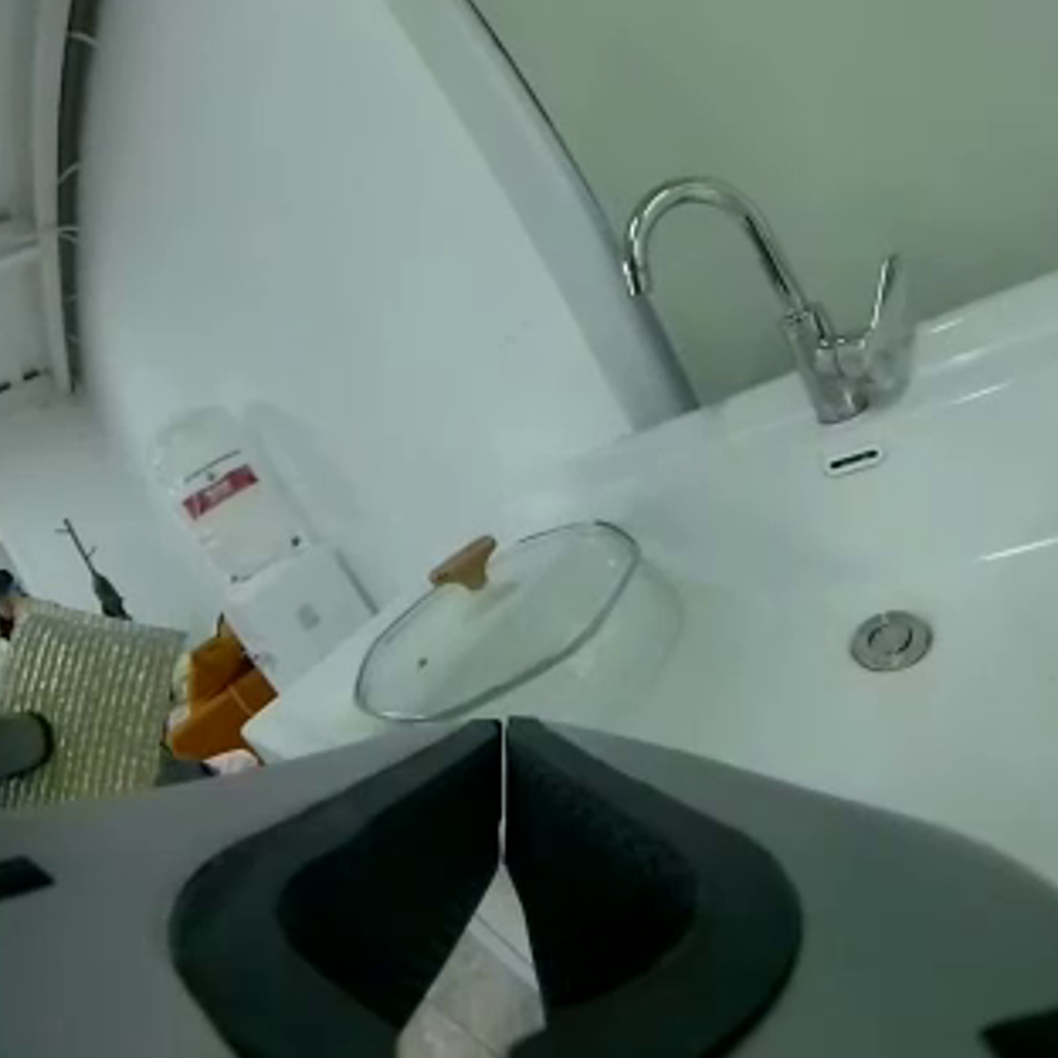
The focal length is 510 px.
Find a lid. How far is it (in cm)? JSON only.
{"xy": [510, 615], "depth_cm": 45.3}
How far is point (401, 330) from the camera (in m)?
0.82
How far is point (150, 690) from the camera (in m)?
0.20
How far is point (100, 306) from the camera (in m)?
2.00
